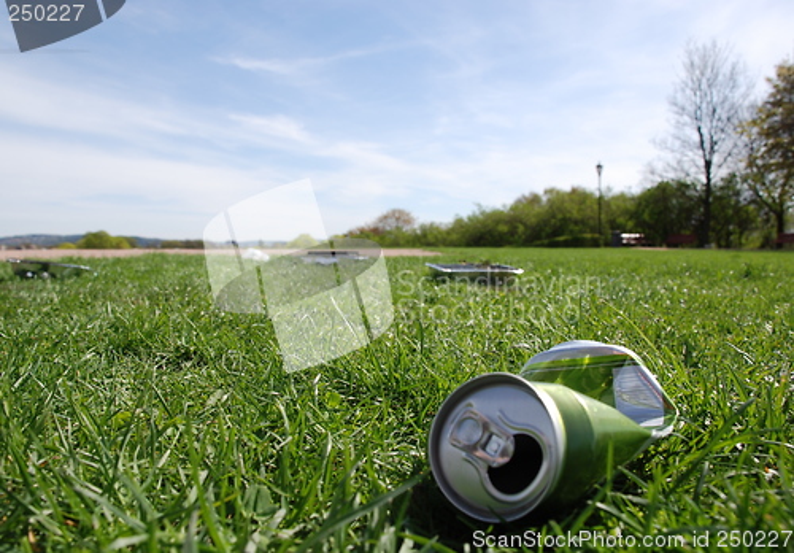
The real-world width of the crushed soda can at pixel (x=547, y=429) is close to 5 centimeters.
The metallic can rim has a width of 5 centimeters.
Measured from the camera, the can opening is 24 centimeters away.
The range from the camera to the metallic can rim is 22 centimeters.
